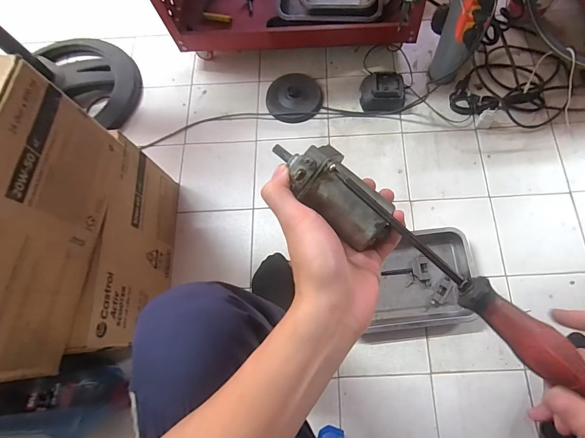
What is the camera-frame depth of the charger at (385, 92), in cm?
91.6
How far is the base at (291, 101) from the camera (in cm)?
93.9
